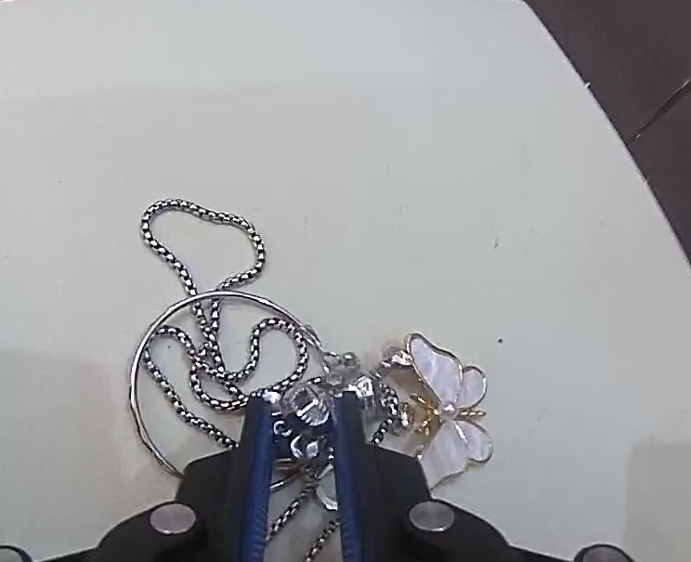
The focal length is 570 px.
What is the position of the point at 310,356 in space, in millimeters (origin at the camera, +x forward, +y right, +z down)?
(149, -9, 20)

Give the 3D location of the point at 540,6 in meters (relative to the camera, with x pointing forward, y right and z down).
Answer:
(0.661, 0.263, -0.357)

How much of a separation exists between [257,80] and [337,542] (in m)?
0.143

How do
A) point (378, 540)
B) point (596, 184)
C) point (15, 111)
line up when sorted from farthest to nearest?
point (596, 184) > point (15, 111) > point (378, 540)

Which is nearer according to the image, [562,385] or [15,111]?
[15,111]

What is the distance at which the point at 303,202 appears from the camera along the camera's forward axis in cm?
16.8

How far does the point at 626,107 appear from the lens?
592 mm

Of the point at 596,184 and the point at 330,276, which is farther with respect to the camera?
the point at 596,184

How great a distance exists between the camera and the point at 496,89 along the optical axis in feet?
0.742

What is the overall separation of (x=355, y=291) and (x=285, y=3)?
122 mm

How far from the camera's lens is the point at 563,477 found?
0.529 ft

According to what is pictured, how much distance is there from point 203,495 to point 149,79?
133 mm

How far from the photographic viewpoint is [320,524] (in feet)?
0.430

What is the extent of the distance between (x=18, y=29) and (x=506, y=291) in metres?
0.186

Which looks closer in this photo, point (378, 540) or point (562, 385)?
point (378, 540)

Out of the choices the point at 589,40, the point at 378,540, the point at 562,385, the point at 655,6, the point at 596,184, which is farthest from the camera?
the point at 589,40

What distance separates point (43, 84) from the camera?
0.150 metres

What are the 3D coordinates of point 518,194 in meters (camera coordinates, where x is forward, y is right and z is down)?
(0.204, 0.064, -0.031)

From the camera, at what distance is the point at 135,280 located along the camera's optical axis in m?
0.139

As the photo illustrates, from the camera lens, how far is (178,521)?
7.4 cm

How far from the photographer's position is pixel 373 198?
178 mm

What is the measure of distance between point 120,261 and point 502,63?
18.7 cm

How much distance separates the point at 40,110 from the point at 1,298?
2.39 inches
